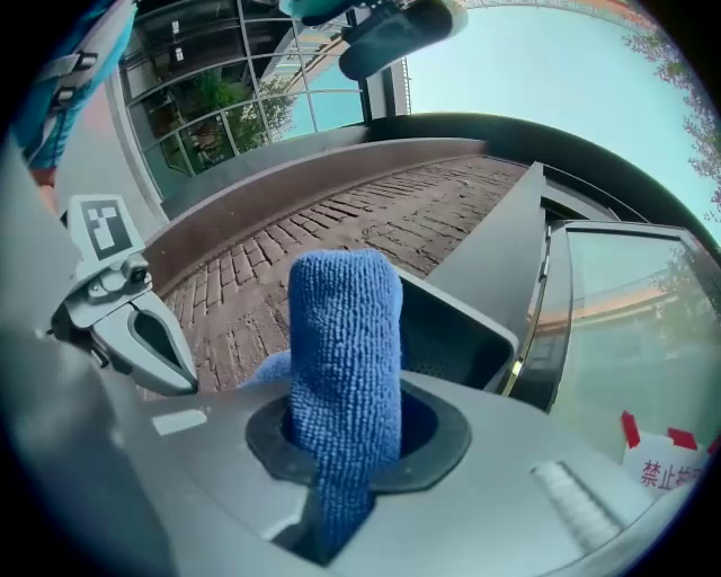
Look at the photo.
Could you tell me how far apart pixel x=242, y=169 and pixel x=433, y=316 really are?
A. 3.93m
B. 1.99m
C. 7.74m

A.

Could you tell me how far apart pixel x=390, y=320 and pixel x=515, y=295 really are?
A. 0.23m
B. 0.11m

A.

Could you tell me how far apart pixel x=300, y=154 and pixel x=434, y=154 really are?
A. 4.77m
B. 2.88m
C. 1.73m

B.

